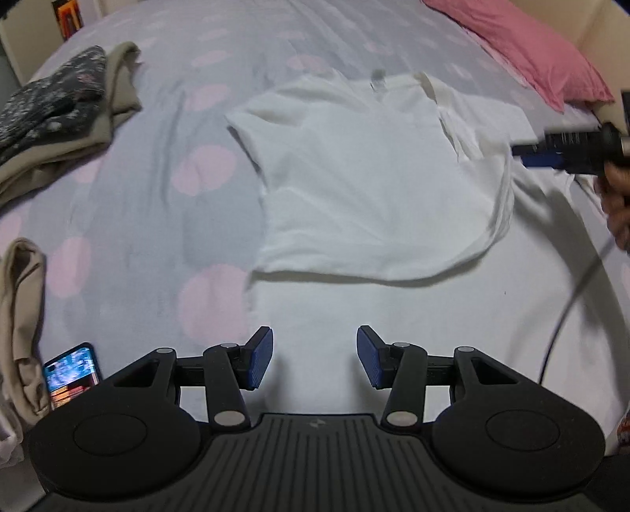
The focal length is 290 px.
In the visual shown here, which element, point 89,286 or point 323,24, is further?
point 323,24

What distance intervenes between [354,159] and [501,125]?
296 millimetres

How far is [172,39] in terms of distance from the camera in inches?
17.85

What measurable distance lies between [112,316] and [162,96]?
33.3 cm

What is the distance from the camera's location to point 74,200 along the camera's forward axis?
0.26 meters

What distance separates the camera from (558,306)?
0.848ft

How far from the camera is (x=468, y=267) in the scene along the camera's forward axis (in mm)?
264

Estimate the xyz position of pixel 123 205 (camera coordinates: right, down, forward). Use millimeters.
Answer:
(-209, -62, 261)

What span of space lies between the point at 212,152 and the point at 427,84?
350 mm

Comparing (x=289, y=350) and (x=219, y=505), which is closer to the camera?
(x=219, y=505)

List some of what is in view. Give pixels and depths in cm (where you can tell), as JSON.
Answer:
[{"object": "phone", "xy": [71, 374]}, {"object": "bed", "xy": [130, 221], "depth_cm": 25.4}, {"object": "white shirt", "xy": [374, 173], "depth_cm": 29.9}, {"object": "pink pillow", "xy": [524, 43]}]

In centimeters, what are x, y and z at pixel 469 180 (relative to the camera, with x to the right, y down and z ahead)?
(18.7, -10.3, 31.7)

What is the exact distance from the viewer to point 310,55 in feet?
1.39

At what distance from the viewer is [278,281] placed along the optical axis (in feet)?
0.79

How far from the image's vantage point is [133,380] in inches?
2.96

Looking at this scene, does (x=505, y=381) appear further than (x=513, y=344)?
No

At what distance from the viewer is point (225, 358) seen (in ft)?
0.31

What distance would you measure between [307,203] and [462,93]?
41.5cm
